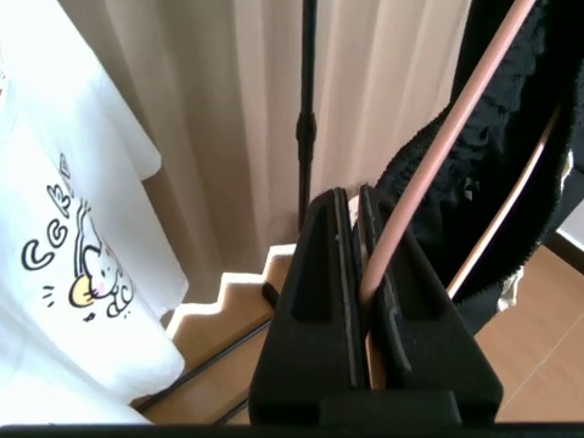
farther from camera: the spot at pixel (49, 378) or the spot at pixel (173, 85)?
The spot at pixel (173, 85).
